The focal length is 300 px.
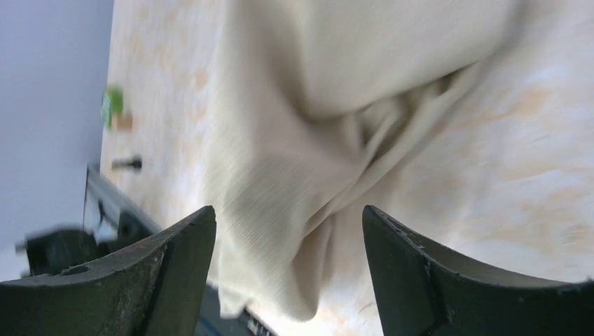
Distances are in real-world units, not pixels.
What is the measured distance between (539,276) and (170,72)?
47.4cm

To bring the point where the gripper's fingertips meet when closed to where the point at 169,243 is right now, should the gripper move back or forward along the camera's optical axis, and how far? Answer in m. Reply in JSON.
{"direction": "back", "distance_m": 0.055}

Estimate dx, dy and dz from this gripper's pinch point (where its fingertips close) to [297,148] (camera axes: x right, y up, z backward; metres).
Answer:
(0.004, 0.034, -0.044)

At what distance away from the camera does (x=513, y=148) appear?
187 mm

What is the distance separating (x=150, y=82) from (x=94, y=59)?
244mm

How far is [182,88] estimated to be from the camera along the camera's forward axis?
0.427 metres

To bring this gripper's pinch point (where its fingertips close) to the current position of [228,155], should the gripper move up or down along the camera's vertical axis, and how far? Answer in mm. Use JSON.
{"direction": "up", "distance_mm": 29}

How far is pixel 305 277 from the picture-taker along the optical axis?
0.764ft

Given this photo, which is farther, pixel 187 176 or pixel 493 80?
pixel 187 176

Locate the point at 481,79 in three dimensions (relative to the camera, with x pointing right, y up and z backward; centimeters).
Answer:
(12.1, 6.0, -19.7)

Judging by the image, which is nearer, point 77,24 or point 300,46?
point 300,46

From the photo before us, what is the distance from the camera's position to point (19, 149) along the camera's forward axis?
0.579m

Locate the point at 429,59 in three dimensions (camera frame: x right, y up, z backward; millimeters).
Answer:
(80, 67, -183)

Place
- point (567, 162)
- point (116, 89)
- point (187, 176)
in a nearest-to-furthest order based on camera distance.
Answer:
1. point (567, 162)
2. point (187, 176)
3. point (116, 89)

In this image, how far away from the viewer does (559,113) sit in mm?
173

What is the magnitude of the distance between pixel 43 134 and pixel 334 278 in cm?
65.2

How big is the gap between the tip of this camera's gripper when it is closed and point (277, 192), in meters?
0.047

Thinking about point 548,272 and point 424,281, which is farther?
point 548,272

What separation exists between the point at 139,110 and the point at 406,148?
0.462 meters

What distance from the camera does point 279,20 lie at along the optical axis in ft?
0.626

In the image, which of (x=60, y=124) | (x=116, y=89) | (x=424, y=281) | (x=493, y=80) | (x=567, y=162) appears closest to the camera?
(x=424, y=281)

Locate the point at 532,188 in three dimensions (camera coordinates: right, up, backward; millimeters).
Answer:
(143, -11, -182)

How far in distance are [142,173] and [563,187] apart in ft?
1.761

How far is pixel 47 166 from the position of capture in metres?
0.619

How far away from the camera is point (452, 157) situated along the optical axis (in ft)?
0.687

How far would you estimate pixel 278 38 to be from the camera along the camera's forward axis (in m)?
0.193

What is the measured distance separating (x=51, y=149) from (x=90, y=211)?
6.09 inches
